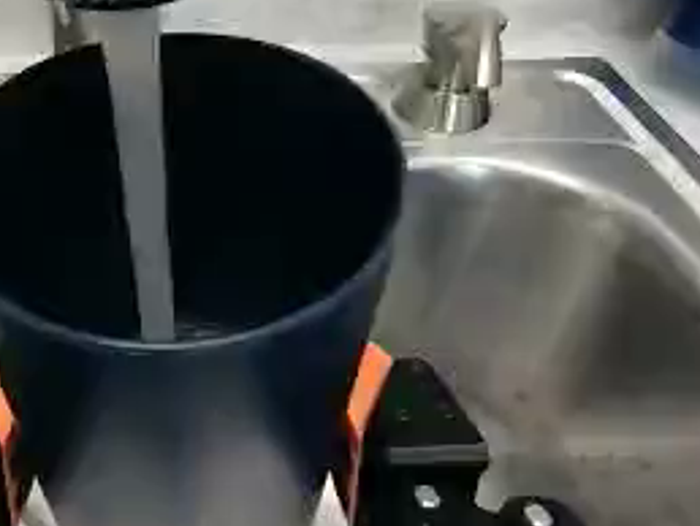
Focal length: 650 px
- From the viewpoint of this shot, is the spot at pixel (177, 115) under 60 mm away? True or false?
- False
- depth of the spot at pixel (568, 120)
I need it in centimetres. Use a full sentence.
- Seen from the camera, the spot at pixel (568, 120) lies at a depth of 40.5 cm.
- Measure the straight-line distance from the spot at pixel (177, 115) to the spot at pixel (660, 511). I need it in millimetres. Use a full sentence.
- The actual distance between the spot at pixel (177, 115) and the spot at pixel (660, 511) is close to 307 mm.
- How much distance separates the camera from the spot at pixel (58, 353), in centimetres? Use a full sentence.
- From the viewpoint of this photo, the spot at pixel (58, 353) is 7.7 cm away.
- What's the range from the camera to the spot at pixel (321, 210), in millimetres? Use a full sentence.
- From the viewpoint of this photo, the spot at pixel (321, 210) is 129 mm away.
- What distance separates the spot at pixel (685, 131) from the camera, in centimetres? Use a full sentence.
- Measured from the camera, the spot at pixel (685, 131) is 40.8 cm away.
